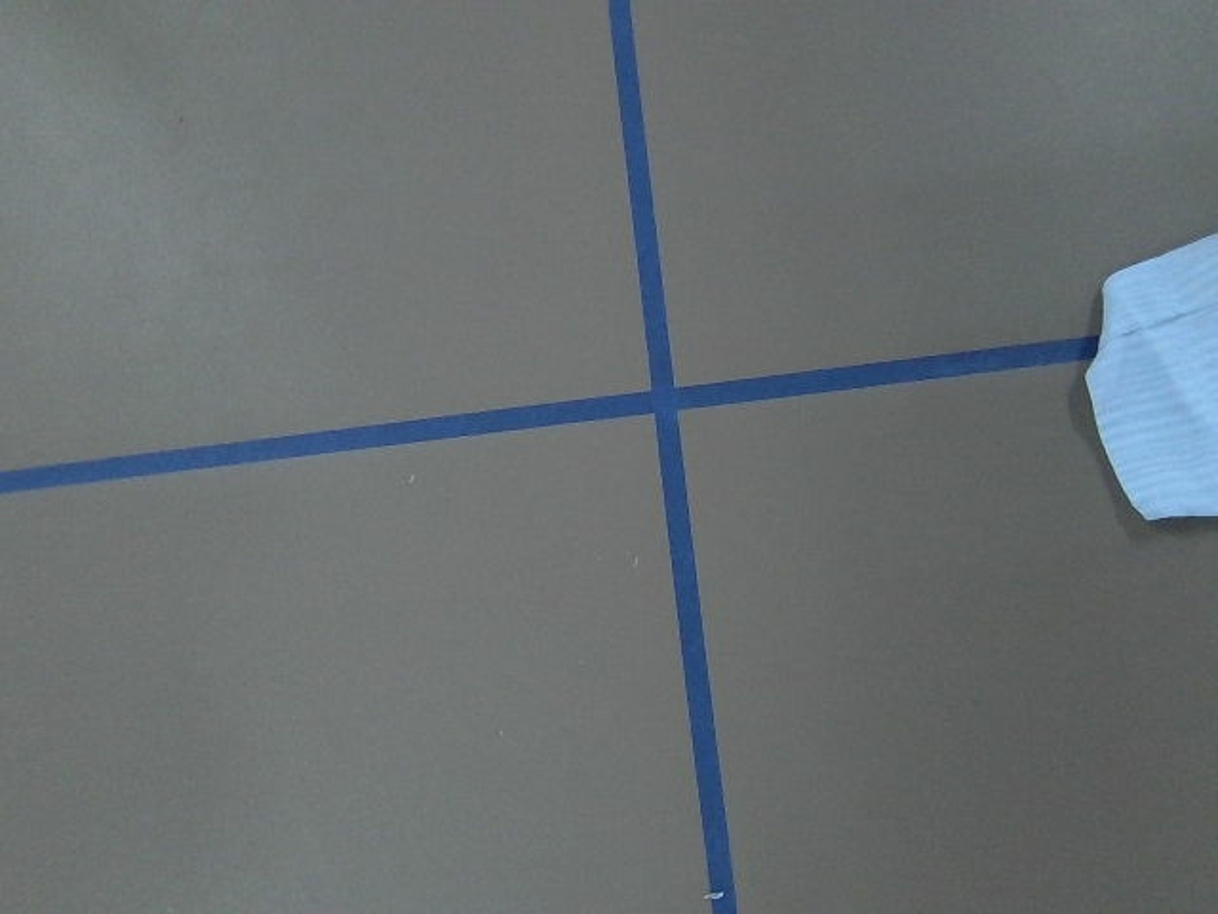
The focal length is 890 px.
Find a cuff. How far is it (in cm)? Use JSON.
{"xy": [1165, 379], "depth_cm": 36.5}
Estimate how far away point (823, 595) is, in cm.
37.3
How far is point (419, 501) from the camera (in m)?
0.389
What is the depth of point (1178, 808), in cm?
35.4
